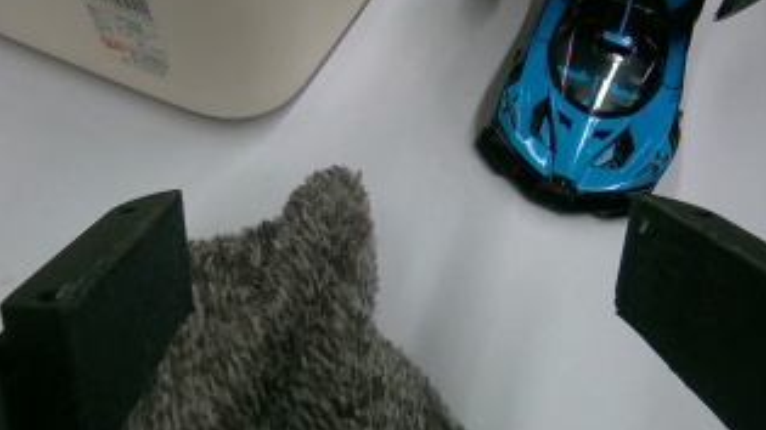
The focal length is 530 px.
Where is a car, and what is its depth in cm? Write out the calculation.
Location: (577, 139)
Opposite edges: (529, 37), (678, 103)
Apparent size = sqrt((678 - 529)^2 + (103 - 37)^2) = 163 px
Real size ≈ 6.2 cm
Depth = focal length * real size / apparent size = 530 * 6.2 / 163 = 20.2 cm
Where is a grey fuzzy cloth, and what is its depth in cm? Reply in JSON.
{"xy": [290, 394], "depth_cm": 11.5}
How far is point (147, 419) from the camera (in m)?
0.110
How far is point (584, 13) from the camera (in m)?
0.223
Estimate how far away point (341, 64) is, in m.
0.234
